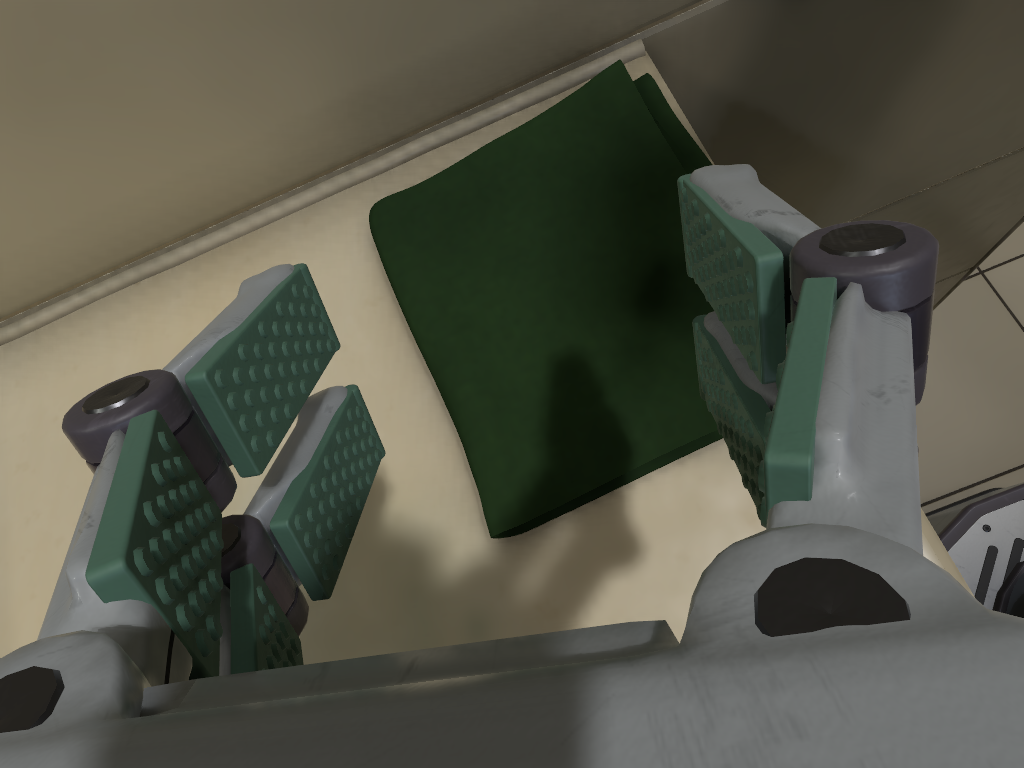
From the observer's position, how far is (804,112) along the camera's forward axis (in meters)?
0.39

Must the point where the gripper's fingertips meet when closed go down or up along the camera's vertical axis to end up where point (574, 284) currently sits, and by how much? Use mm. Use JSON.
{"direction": "up", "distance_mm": 34}

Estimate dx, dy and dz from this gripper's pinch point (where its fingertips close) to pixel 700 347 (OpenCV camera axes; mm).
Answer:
(40, -3, 7)

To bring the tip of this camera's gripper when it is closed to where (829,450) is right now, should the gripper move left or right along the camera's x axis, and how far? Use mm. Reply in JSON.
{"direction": "right", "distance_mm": 26}

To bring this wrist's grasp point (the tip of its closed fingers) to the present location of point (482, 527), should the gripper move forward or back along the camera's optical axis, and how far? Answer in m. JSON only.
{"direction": "forward", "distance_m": 0.113}

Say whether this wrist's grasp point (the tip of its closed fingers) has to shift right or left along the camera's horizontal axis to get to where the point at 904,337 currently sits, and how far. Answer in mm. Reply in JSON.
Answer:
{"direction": "right", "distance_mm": 42}

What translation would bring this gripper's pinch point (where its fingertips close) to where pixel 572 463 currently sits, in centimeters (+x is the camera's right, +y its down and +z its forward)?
(2.2, 3.3, 10.3)

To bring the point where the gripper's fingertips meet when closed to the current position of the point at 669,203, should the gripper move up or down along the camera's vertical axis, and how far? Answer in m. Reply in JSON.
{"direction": "up", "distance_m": 0.067}

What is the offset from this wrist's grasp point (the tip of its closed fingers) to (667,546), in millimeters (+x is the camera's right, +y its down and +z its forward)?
(55, 62, 98)

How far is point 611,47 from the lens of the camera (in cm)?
29.0

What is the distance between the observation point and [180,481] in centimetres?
8.5

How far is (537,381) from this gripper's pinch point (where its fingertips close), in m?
0.12

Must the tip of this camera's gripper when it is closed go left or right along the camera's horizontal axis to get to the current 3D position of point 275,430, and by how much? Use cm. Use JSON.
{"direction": "left", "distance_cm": 4.1}

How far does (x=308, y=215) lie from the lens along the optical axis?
0.992 ft

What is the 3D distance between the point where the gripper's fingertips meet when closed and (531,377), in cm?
11.7

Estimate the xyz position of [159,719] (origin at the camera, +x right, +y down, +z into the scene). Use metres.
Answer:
(-0.022, 0.021, 0.041)

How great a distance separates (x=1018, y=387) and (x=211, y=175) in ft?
3.85

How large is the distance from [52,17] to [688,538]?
0.27 metres

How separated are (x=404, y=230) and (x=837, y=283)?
220 millimetres

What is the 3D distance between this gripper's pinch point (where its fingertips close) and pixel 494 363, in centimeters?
11.8
